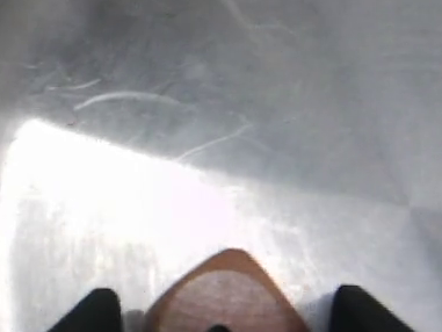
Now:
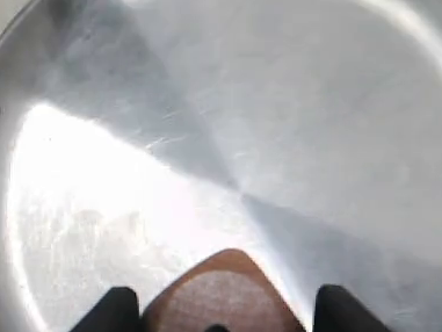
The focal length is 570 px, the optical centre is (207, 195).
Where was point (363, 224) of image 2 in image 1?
out of view
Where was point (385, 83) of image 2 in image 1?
out of view
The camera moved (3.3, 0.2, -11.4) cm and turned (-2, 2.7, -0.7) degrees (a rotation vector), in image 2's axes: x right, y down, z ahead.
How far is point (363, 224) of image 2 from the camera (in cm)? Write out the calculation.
In image 1: out of view, so can't triangulate
Estimated depth ≈ 25.8 cm
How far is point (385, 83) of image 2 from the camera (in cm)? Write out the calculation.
In image 1: out of view, so can't triangulate
Estimated depth ≈ 26.8 cm
